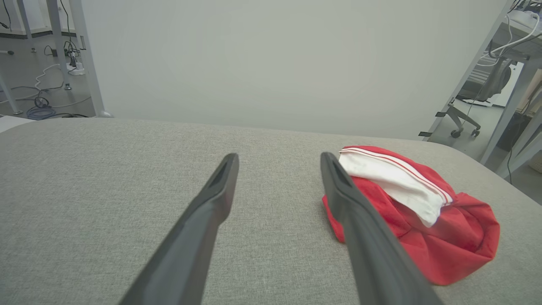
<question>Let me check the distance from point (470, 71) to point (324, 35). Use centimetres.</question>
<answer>approx. 56.3 cm</answer>
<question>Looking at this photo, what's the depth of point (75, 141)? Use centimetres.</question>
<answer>approx. 30.7 cm</answer>
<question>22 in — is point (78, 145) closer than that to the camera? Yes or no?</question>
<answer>yes</answer>
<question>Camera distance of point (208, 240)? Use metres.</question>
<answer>approx. 0.069 m</answer>
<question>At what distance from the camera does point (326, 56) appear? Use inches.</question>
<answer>approx. 23.6 in</answer>
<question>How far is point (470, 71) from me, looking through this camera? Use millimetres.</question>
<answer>approx. 687 mm</answer>
